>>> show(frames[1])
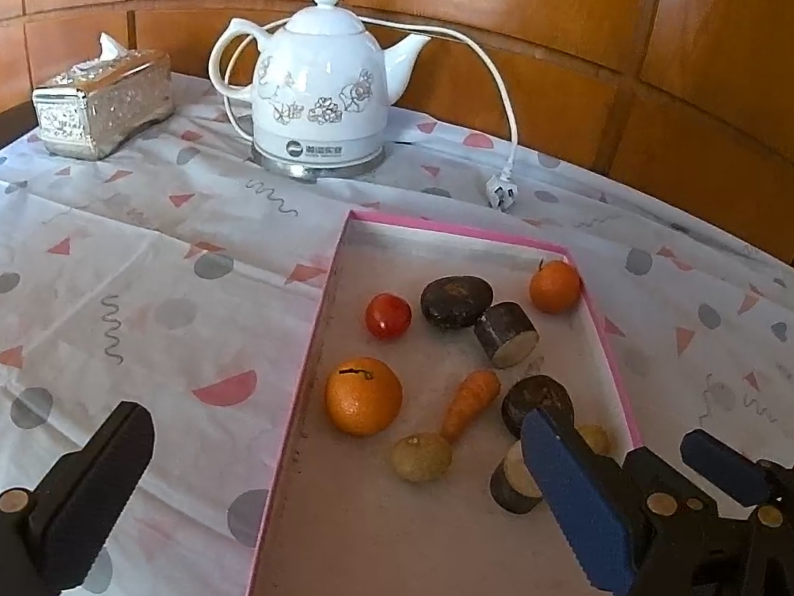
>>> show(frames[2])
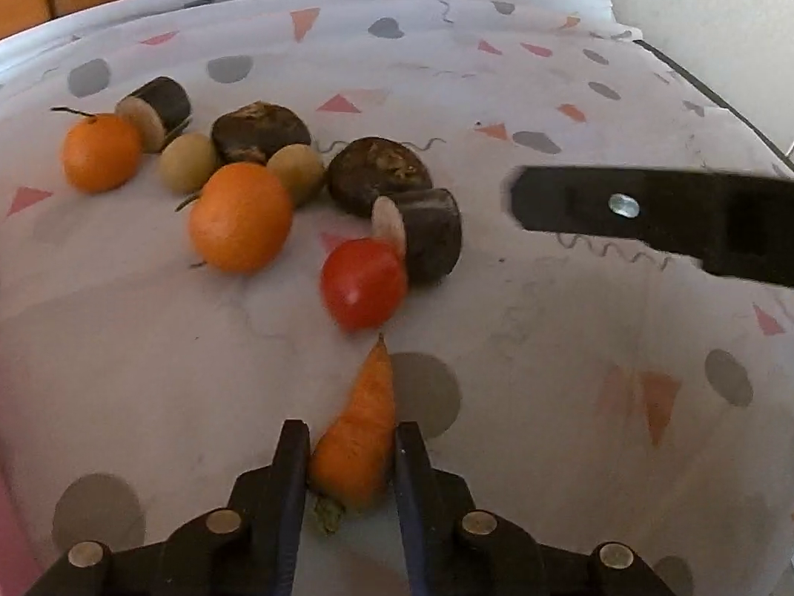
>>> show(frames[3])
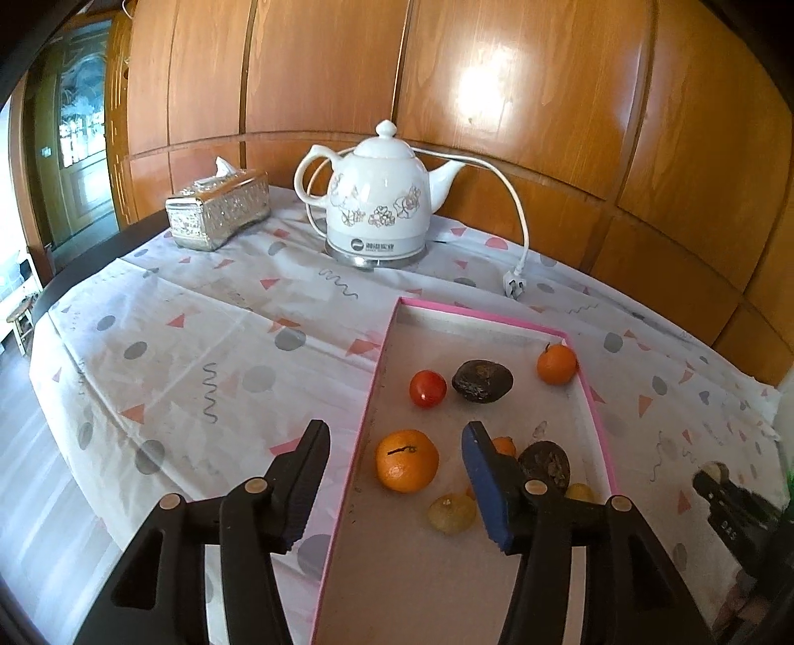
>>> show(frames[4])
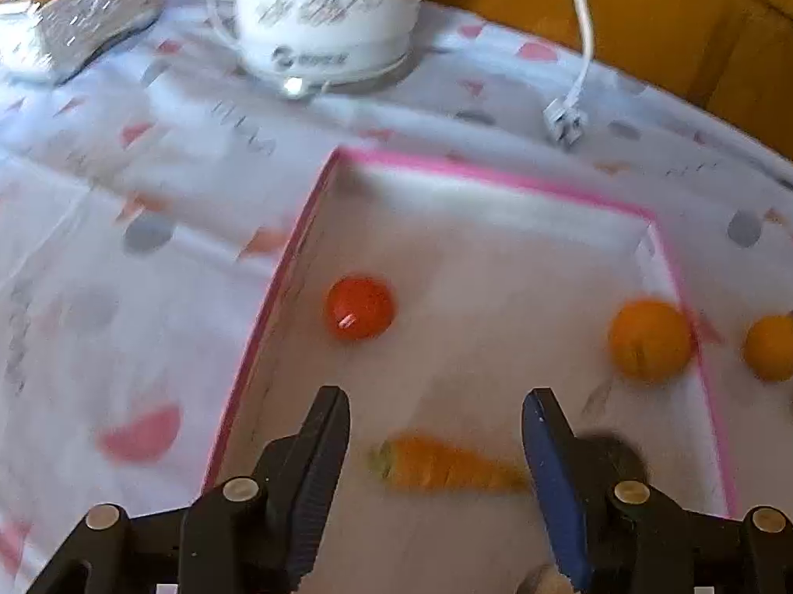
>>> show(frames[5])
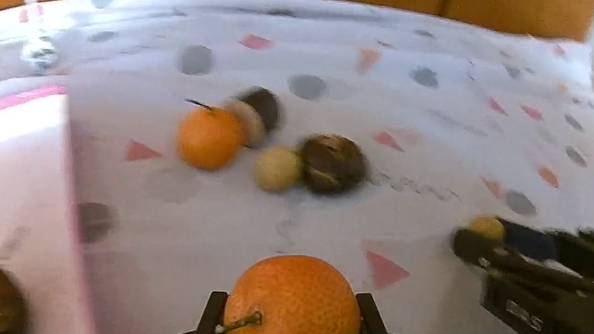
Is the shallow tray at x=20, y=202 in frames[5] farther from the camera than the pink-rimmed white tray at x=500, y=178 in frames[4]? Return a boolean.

False

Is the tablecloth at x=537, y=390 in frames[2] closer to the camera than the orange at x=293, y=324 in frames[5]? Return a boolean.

False

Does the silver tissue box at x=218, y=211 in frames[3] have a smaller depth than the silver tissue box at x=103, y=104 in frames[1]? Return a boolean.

True

